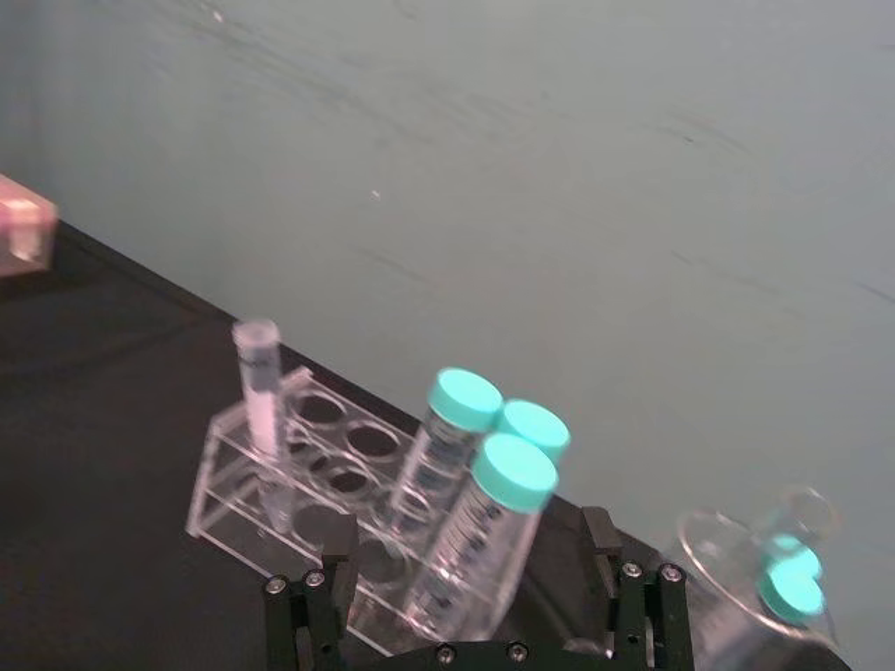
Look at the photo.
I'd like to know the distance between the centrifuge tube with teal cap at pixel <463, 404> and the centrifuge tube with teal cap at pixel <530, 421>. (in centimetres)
Around 3.2 centimetres
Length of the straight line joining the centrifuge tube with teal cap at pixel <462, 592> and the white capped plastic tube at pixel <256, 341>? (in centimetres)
Around 14.3 centimetres
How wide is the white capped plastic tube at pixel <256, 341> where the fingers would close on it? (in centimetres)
Around 1.6 centimetres
